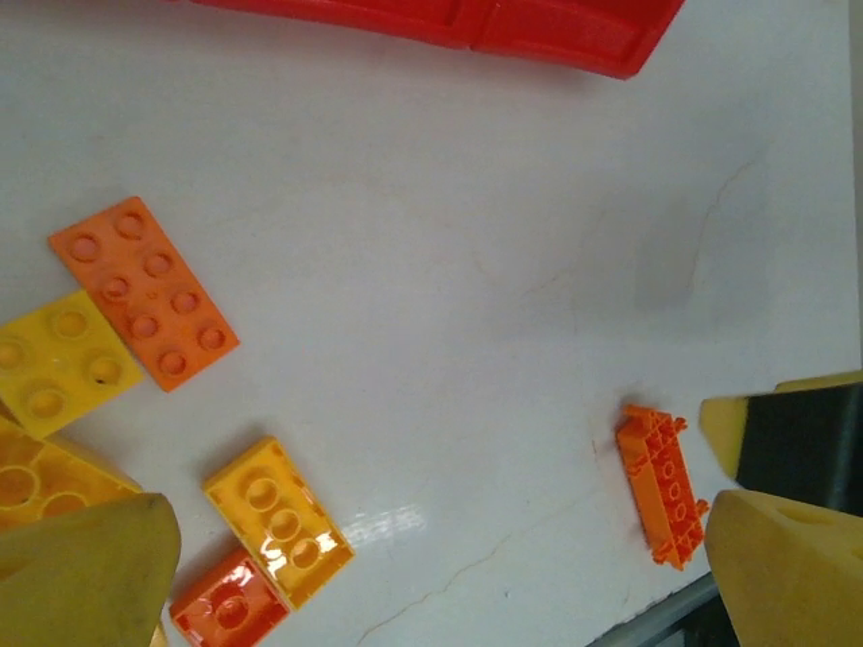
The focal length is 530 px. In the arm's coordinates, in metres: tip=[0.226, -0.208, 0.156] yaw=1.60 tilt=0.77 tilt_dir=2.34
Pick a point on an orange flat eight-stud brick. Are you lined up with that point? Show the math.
Orange flat eight-stud brick: at (142, 310)
Where the gripper would land if lowered vertically: (234, 425)
Gap right in the image ≈ -0.035 m
Gap up in the image ≈ 0.045 m
Image right, in the arm's axes = (cos(yaw), sin(yaw)) = (cos(1.60), sin(1.60)) = (-0.029, 1.000)
Image up, in the arm's axes = (-sin(yaw), cos(yaw)) = (-1.000, -0.029)
Move = gap right × image right + gap up × image up = -0.035 × (-0.029, 1.000) + 0.045 × (-1.000, -0.029) = (-0.044, -0.036) m
New position = tip + move = (0.226, -0.208) + (-0.044, -0.036) = (0.182, -0.244) m
Length of the move = √((-0.044)² + (-0.036)²) = 0.057 m
Lined up (within 0.02 m)? 0.057 ≥ 0.02, so no
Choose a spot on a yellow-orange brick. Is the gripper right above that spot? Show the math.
Yellow-orange brick: at (279, 519)
Where the gripper would land if lowered vertically: (234, 425)
Gap right in the image ≈ 0.014 m
Gap up in the image ≈ -0.036 m
Image right, in the arm's axes = (cos(yaw), sin(yaw)) = (cos(1.60), sin(1.60)) = (-0.029, 1.000)
Image up, in the arm's axes = (-sin(yaw), cos(yaw)) = (-1.000, -0.029)
Move = gap right × image right + gap up × image up = 0.014 × (-0.029, 1.000) + (-0.036) × (-1.000, -0.029) = (0.036, 0.015) m
New position = tip + move = (0.226, -0.208) + (0.036, 0.015) = (0.262, -0.193) m
Length of the move = √(0.036² + 0.015²) = 0.039 m
Lined up (within 0.02 m)? 0.039 ≥ 0.02, so no
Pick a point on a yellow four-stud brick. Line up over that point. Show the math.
Yellow four-stud brick: at (54, 364)
Where the gripper would land if lowered vertically: (234, 425)
Gap right in the image ≈ -0.058 m
Gap up in the image ≈ 0.028 m
Image right, in the arm's axes = (cos(yaw), sin(yaw)) = (cos(1.60), sin(1.60)) = (-0.029, 1.000)
Image up, in the arm's axes = (-sin(yaw), cos(yaw)) = (-1.000, -0.029)
Move = gap right × image right + gap up × image up = -0.058 × (-0.029, 1.000) + 0.028 × (-1.000, -0.029) = (-0.026, -0.059) m
New position = tip + move = (0.226, -0.208) + (-0.026, -0.059) = (0.200, -0.267) m
Length of the move = √((-0.026)² + (-0.059)²) = 0.064 m
Lined up to begin with (within 0.02 m)? 0.064 ≥ 0.02, so no
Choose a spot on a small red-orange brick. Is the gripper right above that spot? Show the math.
Small red-orange brick: at (229, 607)
Where the gripper would land if lowered vertically: (234, 425)
Gap right in the image ≈ -0.005 m
Gap up in the image ≈ -0.066 m
Image right, in the arm's axes = (cos(yaw), sin(yaw)) = (cos(1.60), sin(1.60)) = (-0.029, 1.000)
Image up, in the arm's axes = (-sin(yaw), cos(yaw)) = (-1.000, -0.029)
Move = gap right × image right + gap up × image up = -0.005 × (-0.029, 1.000) + (-0.066) × (-1.000, -0.029) = (0.066, -0.003) m
New position = tip + move = (0.226, -0.208) + (0.066, -0.003) = (0.292, -0.211) m
Length of the move = √(0.066² + (-0.003)²) = 0.066 m
Lined up (within 0.02 m)? 0.066 ≥ 0.02, so no
